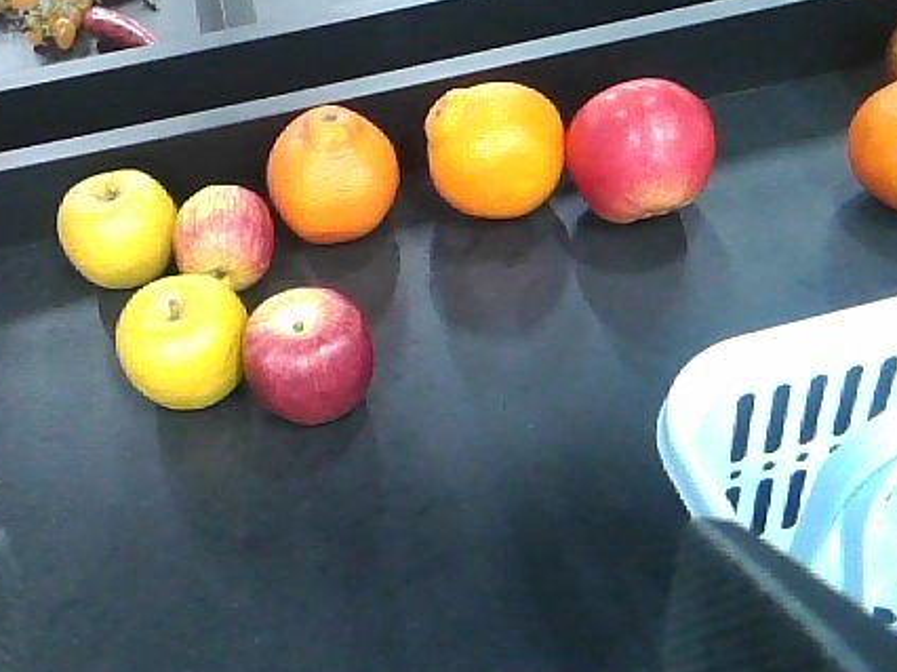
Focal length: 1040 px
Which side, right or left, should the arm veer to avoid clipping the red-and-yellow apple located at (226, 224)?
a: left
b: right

b

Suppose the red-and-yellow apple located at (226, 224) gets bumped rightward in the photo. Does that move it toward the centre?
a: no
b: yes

b

